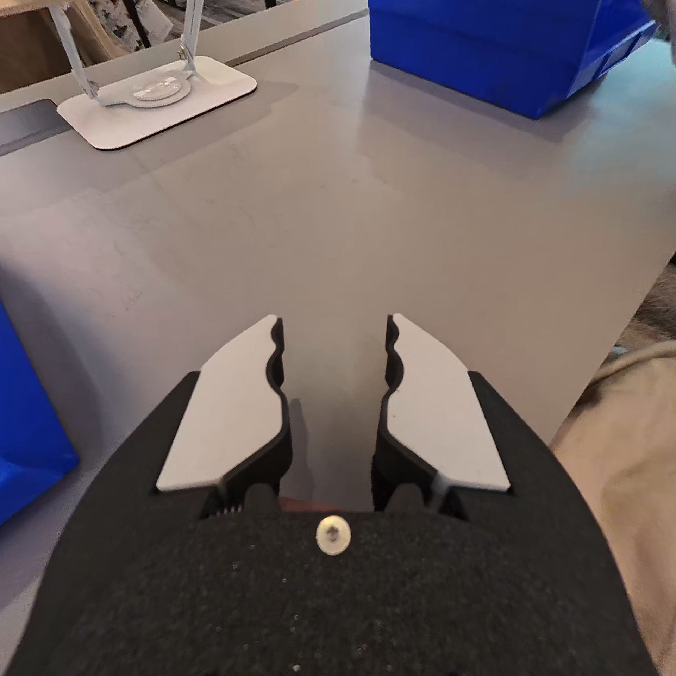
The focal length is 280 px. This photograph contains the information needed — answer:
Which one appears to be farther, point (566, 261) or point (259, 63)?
point (259, 63)

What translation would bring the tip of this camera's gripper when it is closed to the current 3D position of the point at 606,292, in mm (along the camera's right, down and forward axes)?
(198, -24, 64)

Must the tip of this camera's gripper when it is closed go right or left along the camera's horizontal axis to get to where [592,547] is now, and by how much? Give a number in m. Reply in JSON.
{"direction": "right", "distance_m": 0.047}

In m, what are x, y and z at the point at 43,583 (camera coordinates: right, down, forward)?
(-0.048, 0.040, 0.047)

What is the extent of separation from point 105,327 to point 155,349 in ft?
0.152

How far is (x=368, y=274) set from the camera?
0.732ft

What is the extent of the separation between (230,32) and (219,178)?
1.422 feet

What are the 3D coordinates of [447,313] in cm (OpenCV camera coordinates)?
(7.8, -1.8, 20.4)

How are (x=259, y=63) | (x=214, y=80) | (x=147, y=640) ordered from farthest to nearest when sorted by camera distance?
1. (x=259, y=63)
2. (x=214, y=80)
3. (x=147, y=640)

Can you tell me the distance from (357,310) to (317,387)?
0.210 ft

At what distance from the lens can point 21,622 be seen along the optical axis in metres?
0.130

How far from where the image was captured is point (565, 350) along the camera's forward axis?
0.186 meters

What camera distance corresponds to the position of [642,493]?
0.212 metres

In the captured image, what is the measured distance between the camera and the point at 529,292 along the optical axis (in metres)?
0.209

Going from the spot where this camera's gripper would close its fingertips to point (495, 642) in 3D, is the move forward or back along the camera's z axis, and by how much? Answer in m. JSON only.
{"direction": "back", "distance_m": 0.105}

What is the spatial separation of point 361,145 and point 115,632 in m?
0.375

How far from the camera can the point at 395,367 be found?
97 millimetres

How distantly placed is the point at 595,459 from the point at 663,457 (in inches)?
2.14

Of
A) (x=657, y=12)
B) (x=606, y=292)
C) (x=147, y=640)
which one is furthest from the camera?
(x=657, y=12)

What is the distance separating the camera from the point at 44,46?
1.069 metres

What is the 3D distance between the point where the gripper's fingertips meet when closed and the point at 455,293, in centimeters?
11.5

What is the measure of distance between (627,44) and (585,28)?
0.412 feet

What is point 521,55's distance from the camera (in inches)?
11.41

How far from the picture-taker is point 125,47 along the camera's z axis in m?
1.659

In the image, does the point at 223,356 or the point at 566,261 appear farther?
the point at 566,261

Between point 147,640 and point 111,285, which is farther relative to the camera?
point 111,285

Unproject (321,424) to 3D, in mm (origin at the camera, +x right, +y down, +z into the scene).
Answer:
(-10, 52, 169)
